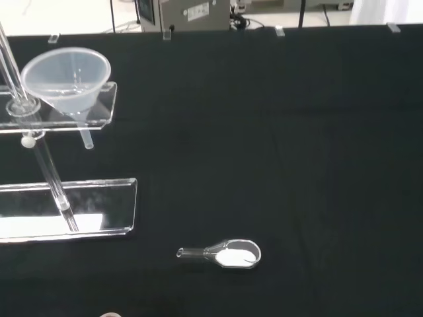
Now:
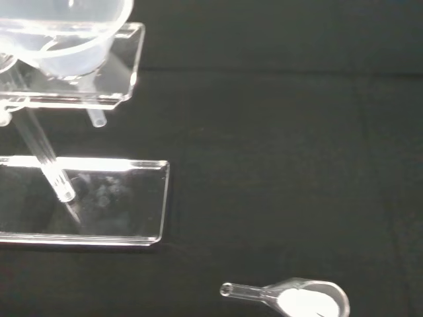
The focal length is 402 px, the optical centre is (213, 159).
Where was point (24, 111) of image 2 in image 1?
[41, 140]
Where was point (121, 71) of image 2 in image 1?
[104, 111]
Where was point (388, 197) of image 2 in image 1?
[290, 189]
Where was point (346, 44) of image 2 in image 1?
[262, 93]
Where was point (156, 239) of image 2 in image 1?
[130, 228]
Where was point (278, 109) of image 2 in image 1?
[214, 139]
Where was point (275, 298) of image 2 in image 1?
[213, 254]
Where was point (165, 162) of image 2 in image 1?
[134, 179]
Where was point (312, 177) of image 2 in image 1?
[238, 181]
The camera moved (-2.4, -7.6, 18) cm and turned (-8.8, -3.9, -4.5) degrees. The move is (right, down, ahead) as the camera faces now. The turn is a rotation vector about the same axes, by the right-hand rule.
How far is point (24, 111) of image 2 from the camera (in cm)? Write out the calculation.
In image 1: (41, 140)
Lens distortion: small
With the camera's turn undone = (41, 140) rotated by (8.8, 3.9, 4.5) degrees = (74, 66)
Parallax in x = 74 − 24 = 50 px
Pixels from centre = 74 − 213 = -139 px
Depth = (focal length × move right − pixels from centre × move ahead) ÷ parallax = (402 × (-2.4) − (-139) × 18) ÷ 50 = (-964.8 − (-2502)) ÷ 50 = 1537.2 ÷ 50 = 30.7 cm
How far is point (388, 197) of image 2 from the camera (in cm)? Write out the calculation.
In image 1: (290, 189)
Lens distortion: small
With the camera's turn undone = (290, 189) rotated by (8.8, 3.9, 4.5) degrees = (319, 134)
Parallax in x = 319 − 388 = -69 px
Pixels from centre = 319 − 213 = 106 px
Depth = (focal length × move right − pixels from centre × move ahead) ÷ parallax = (402 × (-2.4) − 106 × 18) ÷ (-69) = (-964.8 − 1908) ÷ (-69) = -2872.8 ÷ (-69) = 41.6 cm
